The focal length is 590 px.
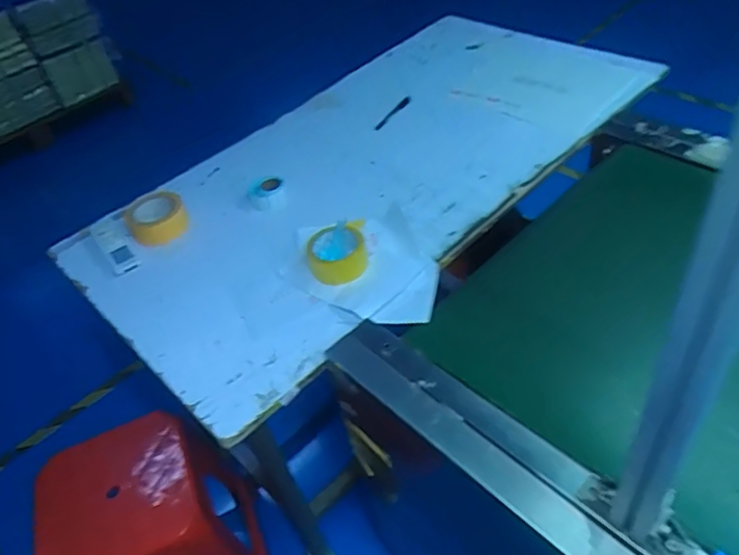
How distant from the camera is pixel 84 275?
1103 mm

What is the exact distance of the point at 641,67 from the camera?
1317 millimetres

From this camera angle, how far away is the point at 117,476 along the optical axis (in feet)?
3.720

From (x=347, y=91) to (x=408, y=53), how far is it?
202mm

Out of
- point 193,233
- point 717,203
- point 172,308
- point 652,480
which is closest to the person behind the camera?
point 717,203

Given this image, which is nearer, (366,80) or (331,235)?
(331,235)

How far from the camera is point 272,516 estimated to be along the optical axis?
152.1 cm

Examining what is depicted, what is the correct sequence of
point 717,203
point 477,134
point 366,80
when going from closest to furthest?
point 717,203, point 477,134, point 366,80

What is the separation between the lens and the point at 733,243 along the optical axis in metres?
0.337

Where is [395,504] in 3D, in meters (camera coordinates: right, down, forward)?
(0.063, 0.541, 1.408)

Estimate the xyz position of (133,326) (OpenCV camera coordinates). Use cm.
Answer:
(-39.2, 8.2, 97.9)

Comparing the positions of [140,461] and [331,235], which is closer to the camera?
[331,235]

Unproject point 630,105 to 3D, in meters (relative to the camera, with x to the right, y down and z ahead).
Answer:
(0.561, -0.369, 1.269)

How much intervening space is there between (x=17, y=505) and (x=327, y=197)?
1.367m

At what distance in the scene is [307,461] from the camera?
1770 mm

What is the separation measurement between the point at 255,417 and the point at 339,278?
0.931 feet

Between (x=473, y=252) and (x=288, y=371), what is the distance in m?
0.473

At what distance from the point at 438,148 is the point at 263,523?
1037mm

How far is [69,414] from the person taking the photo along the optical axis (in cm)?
191.1

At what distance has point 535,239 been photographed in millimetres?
953

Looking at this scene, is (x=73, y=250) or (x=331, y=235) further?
(x=73, y=250)

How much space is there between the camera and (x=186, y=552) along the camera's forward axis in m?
1.065

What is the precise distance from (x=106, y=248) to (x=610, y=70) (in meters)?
1.158
